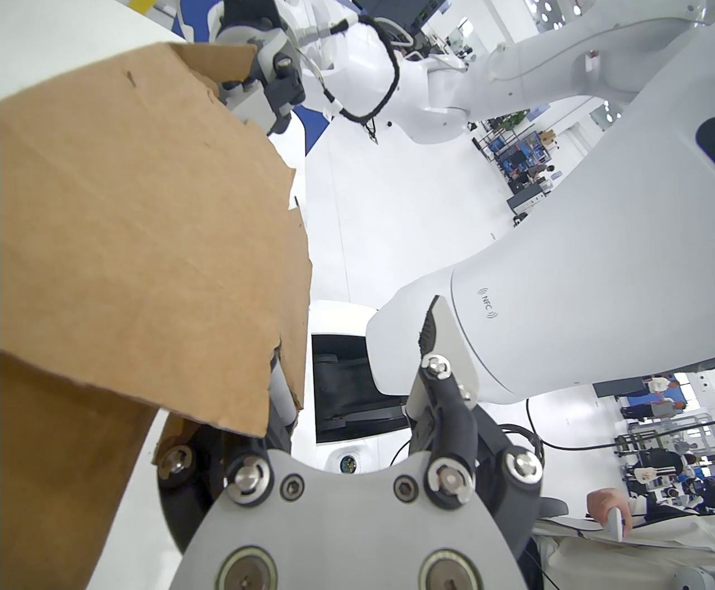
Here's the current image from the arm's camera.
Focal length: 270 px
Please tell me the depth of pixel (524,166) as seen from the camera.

5.49m

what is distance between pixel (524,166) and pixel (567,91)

6.75m

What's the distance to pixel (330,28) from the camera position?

0.21m

